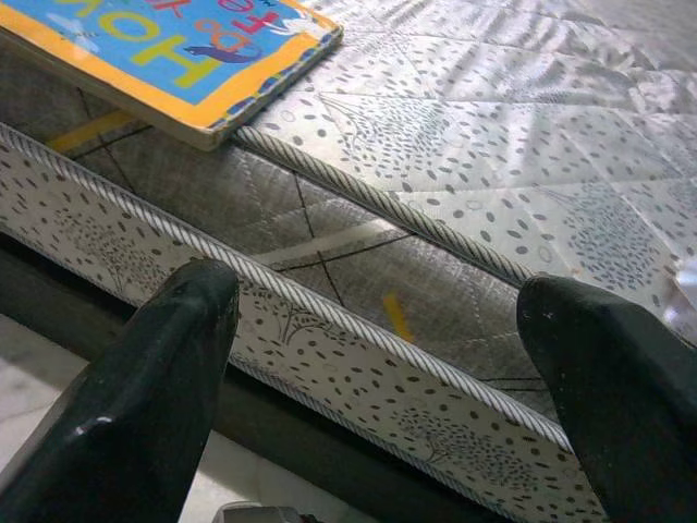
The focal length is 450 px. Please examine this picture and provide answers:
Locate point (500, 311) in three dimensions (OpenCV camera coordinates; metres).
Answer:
(0.078, 0.024, 0.236)

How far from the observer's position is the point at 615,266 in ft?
0.85

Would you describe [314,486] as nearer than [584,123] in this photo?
No

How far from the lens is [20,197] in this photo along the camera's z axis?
31.5 cm

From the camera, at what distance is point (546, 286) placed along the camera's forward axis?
0.09m

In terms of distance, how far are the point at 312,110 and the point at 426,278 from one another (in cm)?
12.1

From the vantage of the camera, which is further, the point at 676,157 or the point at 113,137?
the point at 676,157

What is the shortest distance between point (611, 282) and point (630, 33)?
49.4cm

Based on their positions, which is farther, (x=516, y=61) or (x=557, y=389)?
(x=516, y=61)

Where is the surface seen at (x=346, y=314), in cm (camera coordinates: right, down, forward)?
(-0.5, 2.9, 25.9)

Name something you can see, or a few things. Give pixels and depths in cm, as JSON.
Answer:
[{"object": "book", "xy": [164, 55], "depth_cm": 24.1}]

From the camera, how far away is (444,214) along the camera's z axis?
24.3 cm

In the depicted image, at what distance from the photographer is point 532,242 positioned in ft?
0.82

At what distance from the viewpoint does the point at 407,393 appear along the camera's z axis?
279 mm

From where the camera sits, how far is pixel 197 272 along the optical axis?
0.09 metres

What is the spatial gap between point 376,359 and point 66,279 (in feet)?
0.97

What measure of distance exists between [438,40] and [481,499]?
0.38 m

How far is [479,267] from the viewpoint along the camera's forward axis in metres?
0.23
